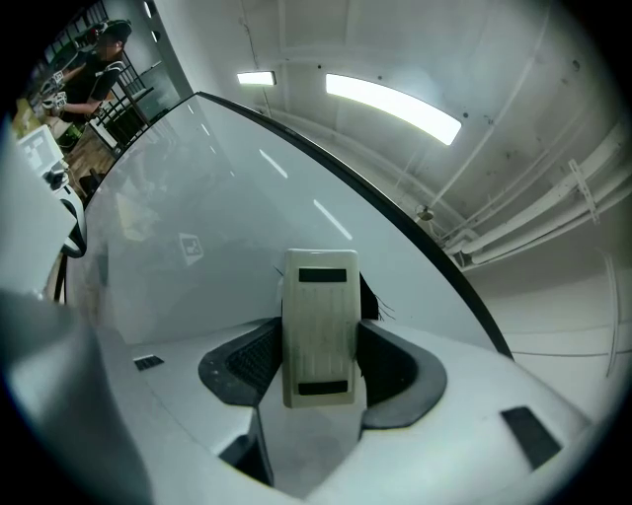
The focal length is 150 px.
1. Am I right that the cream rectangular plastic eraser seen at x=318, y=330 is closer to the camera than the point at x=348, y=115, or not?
yes
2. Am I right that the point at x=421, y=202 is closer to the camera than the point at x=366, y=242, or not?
no
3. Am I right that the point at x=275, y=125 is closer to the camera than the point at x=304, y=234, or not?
no
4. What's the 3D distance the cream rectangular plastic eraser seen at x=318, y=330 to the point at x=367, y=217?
approx. 0.124 metres
